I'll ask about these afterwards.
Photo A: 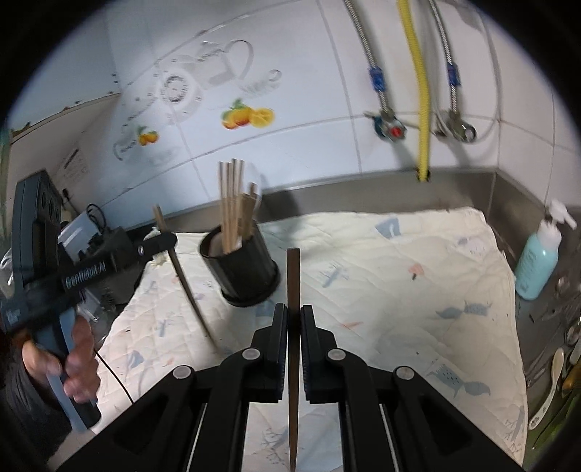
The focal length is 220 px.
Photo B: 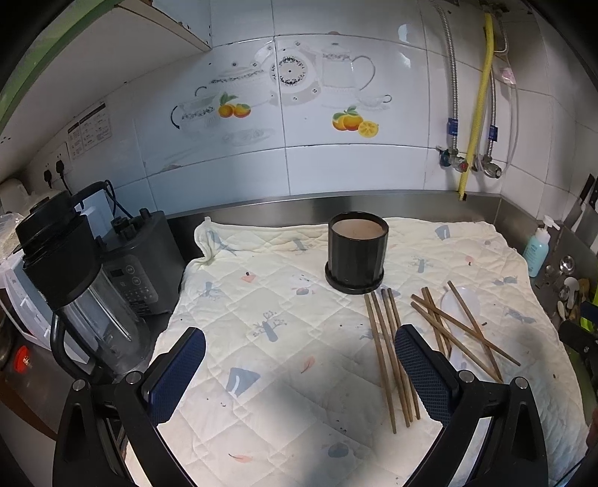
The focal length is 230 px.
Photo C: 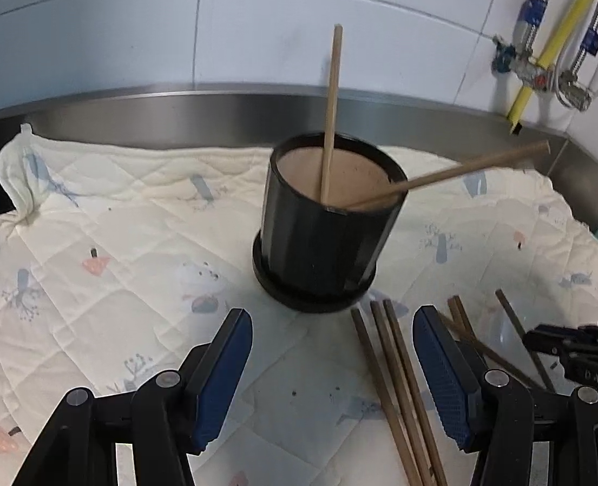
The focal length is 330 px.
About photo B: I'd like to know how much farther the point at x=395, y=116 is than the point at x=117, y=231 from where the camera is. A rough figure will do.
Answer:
about 64 mm
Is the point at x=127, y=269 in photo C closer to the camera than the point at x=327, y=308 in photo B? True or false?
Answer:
true
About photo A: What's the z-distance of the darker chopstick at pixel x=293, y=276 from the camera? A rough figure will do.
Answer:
about 125 mm
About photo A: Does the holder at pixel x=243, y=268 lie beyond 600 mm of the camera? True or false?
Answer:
false
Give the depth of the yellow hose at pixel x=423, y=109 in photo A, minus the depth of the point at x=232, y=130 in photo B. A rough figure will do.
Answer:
-131 mm
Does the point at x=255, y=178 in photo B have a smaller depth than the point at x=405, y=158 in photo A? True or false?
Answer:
false
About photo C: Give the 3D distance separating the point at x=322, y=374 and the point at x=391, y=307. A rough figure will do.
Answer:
about 93 mm
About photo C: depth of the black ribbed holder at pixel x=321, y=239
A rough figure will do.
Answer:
about 222 mm
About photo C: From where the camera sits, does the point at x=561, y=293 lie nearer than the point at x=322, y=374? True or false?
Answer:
false
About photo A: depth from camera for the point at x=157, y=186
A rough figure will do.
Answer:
about 469 mm
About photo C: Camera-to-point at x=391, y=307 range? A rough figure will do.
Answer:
about 289 mm
